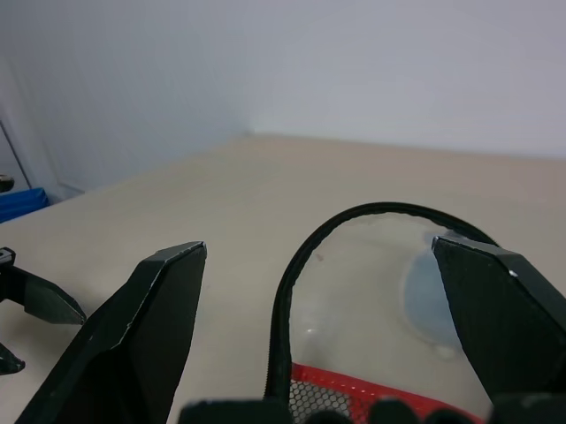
From the viewpoint of this photo, the surface at (155, 312) is 7 cm away.
As for the surface at (391, 324) and the surface at (127, 291), the farther away is the surface at (391, 324).
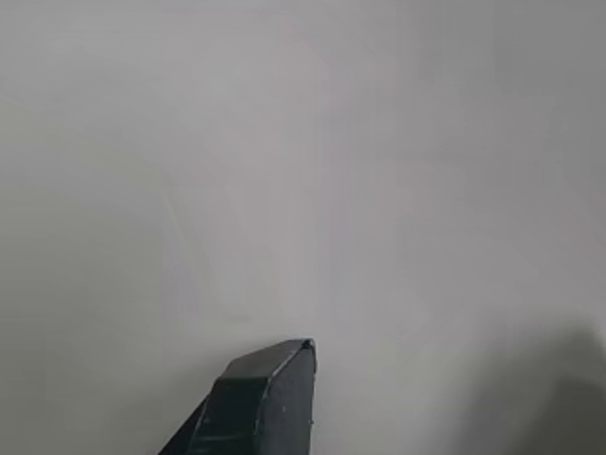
From the viewpoint of this photo, the surface at (431, 198) is 12 cm away.
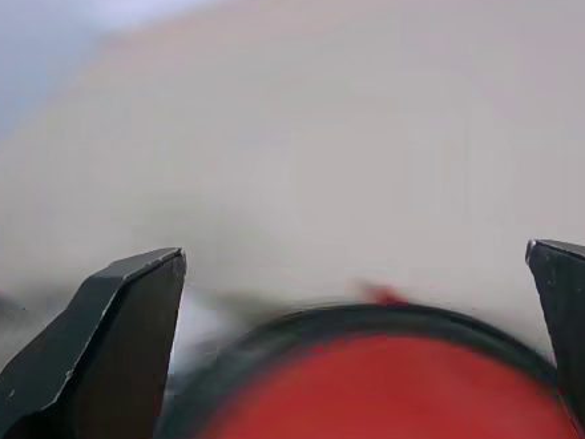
From the viewpoint of this photo, the surface at (181, 129) is 44 cm away.
